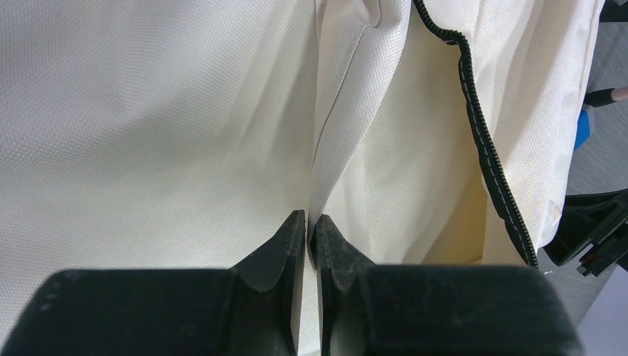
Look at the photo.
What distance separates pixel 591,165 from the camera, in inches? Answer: 18.1 inches
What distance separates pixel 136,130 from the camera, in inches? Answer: 5.3 inches
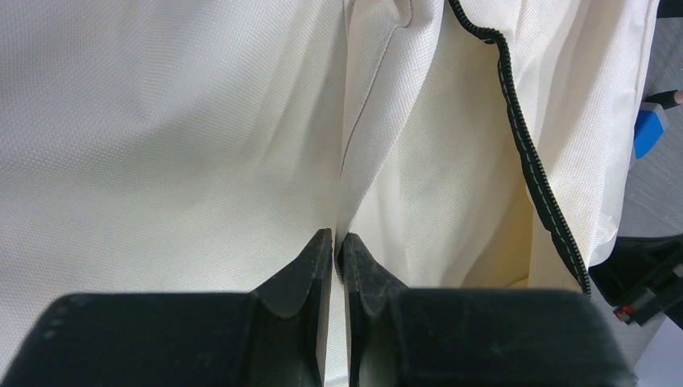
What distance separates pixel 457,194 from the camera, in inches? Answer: 8.1 inches
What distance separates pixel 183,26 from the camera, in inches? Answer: 5.1 inches
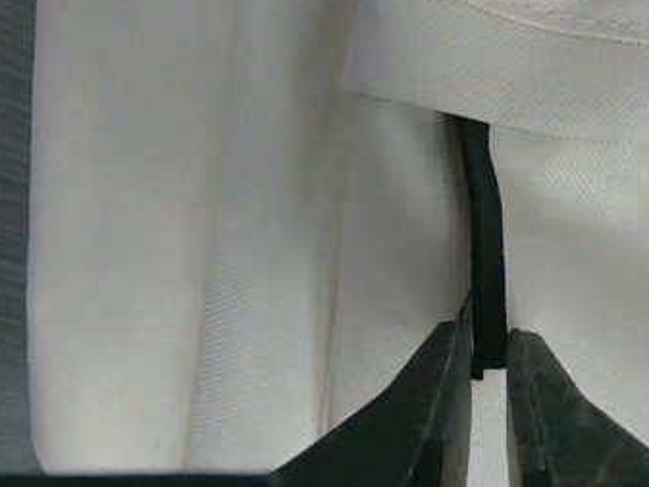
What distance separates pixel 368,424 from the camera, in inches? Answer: 3.8 inches
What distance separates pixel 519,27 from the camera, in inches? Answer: 5.5 inches
